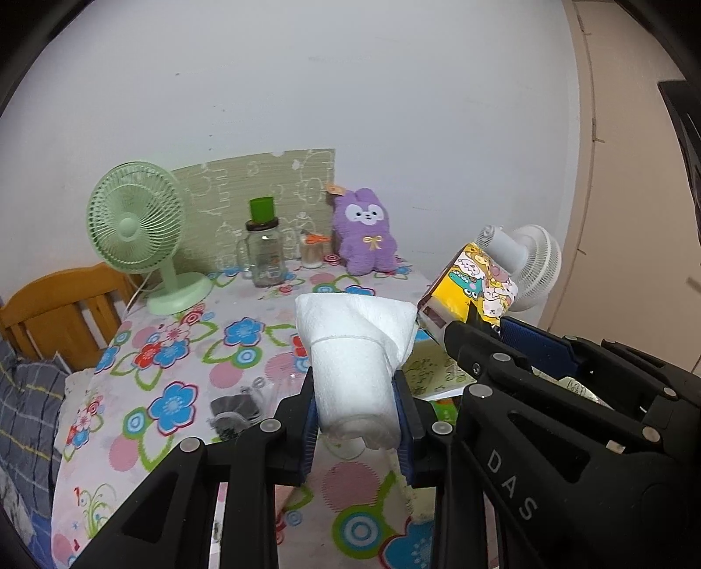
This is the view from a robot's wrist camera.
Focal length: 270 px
<question>Looking from the camera, should the label 'the white fan at 529,254 is on the right of the purple plush at 361,220' be rejected? Format: JSON</question>
<answer>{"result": "no"}</answer>
<question>If the green lid at 261,206 were pushed sideways until it fit snugly against the white fan at 529,254, which way would it travel in the photo, right or left? Format: JSON</question>
<answer>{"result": "right"}</answer>
